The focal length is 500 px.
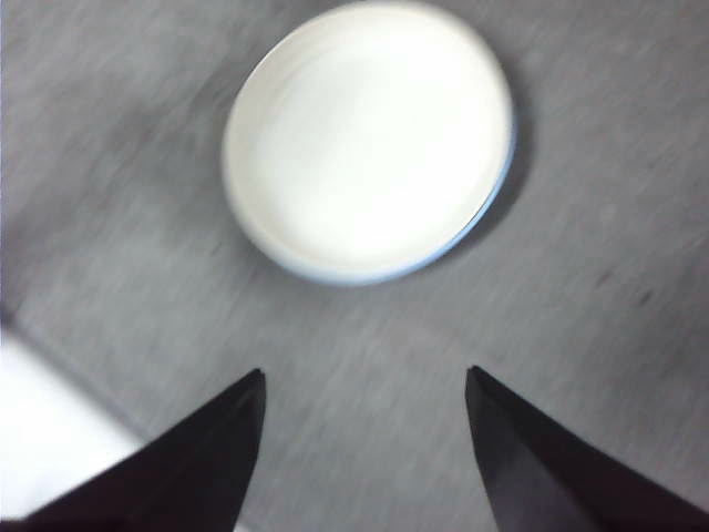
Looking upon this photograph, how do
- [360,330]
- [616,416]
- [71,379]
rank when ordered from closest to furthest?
[616,416] < [360,330] < [71,379]

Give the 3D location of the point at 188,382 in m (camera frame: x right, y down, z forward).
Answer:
(-0.129, 0.088, 0.372)

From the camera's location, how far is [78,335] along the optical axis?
1.376 feet

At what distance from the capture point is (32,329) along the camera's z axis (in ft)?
1.439

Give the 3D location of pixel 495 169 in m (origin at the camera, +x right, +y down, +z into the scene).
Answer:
(0.084, -0.061, 0.318)

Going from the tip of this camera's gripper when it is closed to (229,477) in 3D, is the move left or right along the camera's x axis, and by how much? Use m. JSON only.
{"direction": "left", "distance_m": 0.027}

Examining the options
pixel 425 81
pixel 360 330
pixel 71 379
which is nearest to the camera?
pixel 360 330

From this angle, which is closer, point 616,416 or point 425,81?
point 616,416

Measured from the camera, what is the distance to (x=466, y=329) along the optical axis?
1.025ft

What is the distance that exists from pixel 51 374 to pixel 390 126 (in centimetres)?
34.3

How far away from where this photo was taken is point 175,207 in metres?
0.421

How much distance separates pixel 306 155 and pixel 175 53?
7.58 inches

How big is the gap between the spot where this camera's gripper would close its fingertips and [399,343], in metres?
0.205

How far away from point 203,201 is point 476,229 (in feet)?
0.741

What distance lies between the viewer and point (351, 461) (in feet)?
1.039

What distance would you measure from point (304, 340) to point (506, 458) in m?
0.265

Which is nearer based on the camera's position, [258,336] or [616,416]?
[616,416]

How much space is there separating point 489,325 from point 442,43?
0.202 meters

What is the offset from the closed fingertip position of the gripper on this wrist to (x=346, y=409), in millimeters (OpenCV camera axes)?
(-12, 65, 204)

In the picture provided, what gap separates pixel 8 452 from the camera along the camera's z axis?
40.9 centimetres

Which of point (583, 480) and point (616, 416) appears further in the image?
point (616, 416)

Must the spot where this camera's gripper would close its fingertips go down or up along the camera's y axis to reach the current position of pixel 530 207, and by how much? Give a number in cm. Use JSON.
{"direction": "up", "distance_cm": 6.6}

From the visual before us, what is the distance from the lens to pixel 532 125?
1.097 ft

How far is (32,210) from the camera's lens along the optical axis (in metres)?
0.479

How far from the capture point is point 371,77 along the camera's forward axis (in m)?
0.382

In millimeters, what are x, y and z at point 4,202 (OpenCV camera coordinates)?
(-355, -62, 496)

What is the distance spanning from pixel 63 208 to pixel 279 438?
306mm
